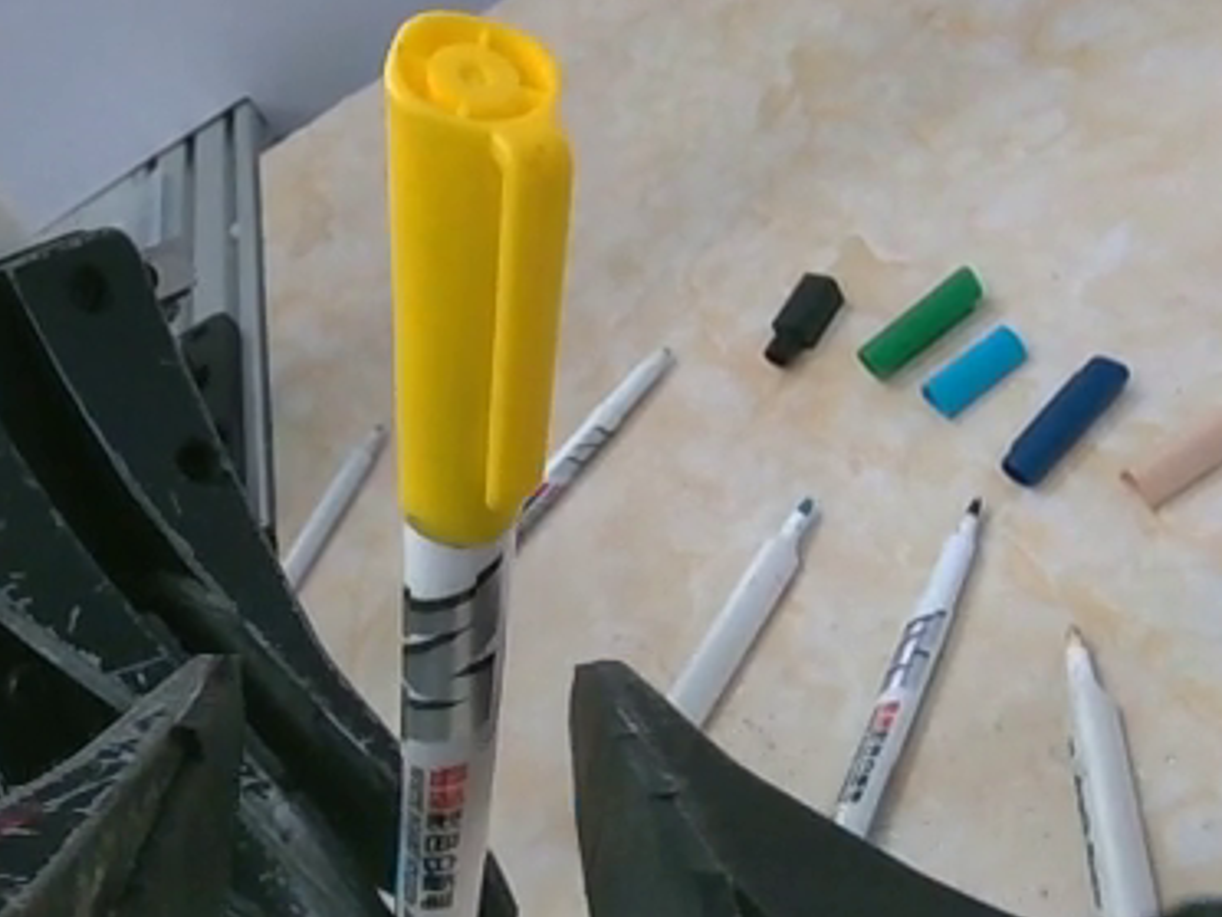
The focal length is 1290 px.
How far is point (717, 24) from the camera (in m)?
0.57
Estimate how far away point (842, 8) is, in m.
0.53
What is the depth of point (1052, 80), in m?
0.44
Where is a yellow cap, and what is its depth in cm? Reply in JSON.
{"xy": [477, 142], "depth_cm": 8.3}
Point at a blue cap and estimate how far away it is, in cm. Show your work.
Position in the image: (993, 356)
Edge pixels: (931, 407), (1015, 339)
Size in the image = √((1015 - 931)² + (407 - 339)²) = 108 px
Real size ≈ 3.2 cm
Depth = focal length × real size / size in the image = 1290 × 3.2 / 108 = 38.2 cm
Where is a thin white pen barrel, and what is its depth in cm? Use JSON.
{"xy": [454, 609], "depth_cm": 11.4}
